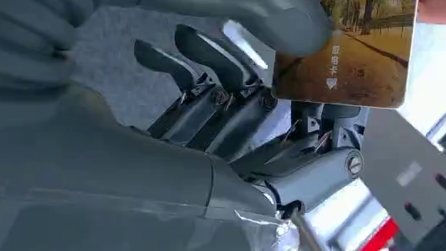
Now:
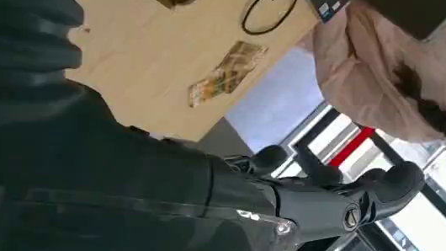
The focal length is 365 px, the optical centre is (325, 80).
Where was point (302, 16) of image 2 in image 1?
out of view
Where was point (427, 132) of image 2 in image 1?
out of view
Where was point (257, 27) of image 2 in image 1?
out of view
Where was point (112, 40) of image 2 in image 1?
out of view
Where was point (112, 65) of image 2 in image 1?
out of view
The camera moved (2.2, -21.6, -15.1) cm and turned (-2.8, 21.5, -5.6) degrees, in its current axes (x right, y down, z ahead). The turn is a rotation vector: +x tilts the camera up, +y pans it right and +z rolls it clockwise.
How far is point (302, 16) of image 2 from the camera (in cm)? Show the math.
Same point in image 1: out of view, so can't triangulate
Estimated depth ≈ 61.4 cm
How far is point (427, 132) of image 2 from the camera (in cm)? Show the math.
Same point in image 1: out of view, so can't triangulate
Estimated depth ≈ 84.8 cm
